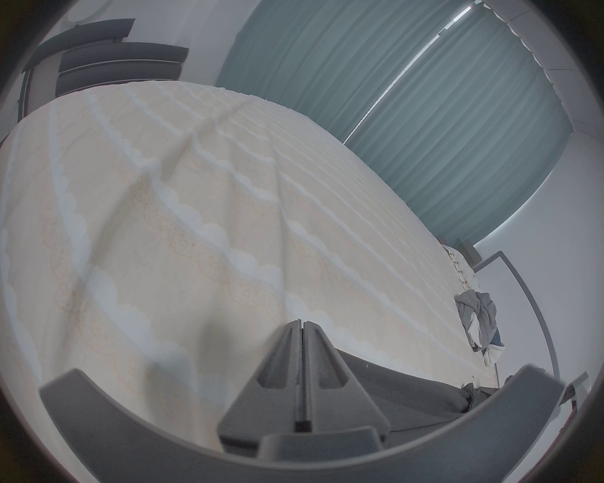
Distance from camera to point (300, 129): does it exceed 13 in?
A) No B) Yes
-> B
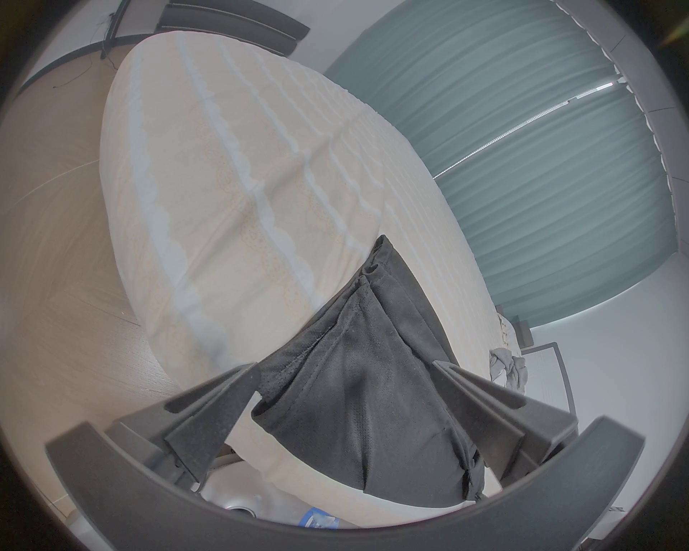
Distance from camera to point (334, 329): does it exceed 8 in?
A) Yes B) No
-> B
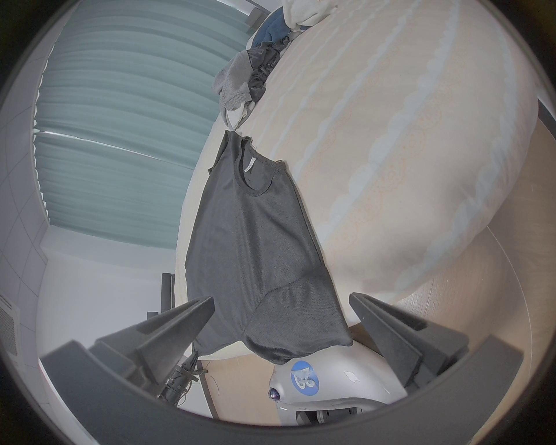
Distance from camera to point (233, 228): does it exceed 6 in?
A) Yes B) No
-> A
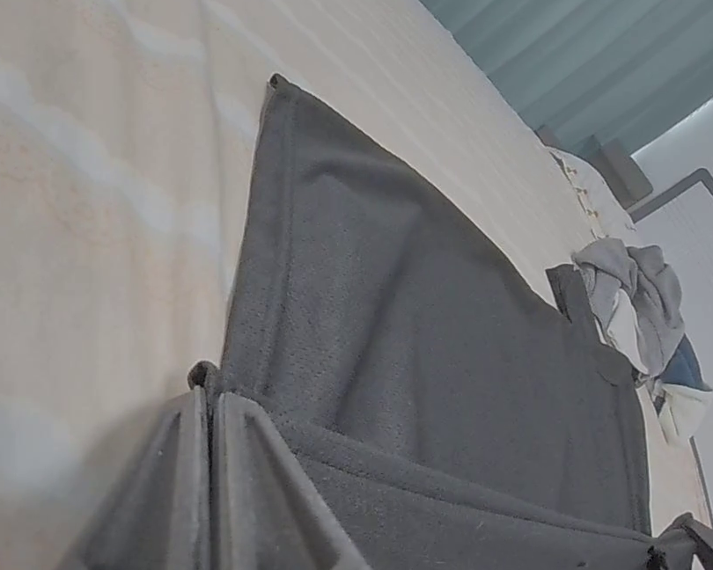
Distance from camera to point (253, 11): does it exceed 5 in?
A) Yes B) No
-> A
